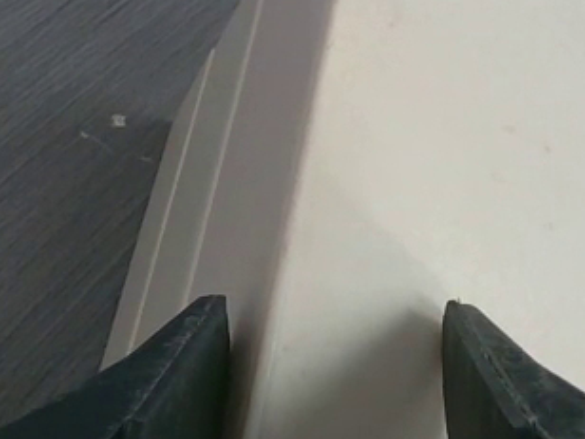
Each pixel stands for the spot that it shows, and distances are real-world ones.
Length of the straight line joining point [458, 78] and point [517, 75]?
About 0.018 metres
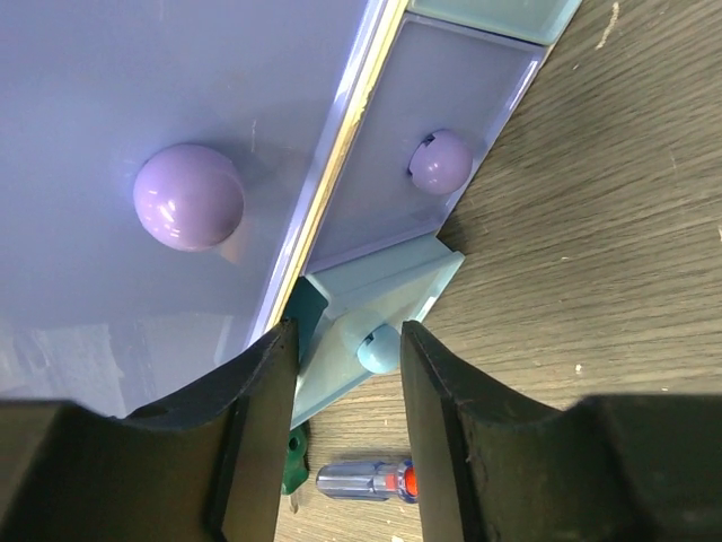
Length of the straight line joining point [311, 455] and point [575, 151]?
About 0.249 metres
